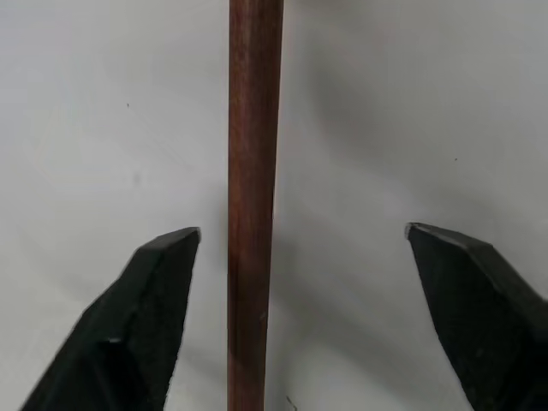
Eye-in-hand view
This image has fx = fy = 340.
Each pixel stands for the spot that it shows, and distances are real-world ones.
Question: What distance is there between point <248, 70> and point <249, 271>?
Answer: 49 mm

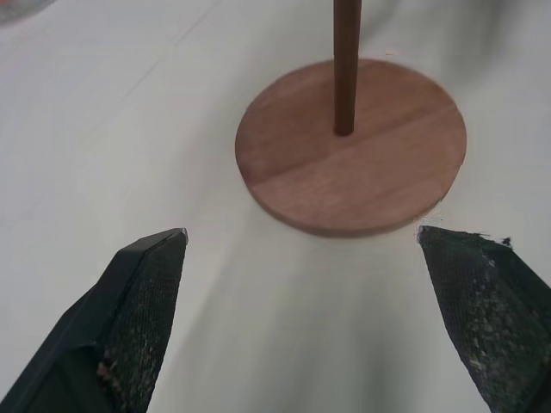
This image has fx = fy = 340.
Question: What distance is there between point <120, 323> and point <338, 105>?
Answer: 160 mm

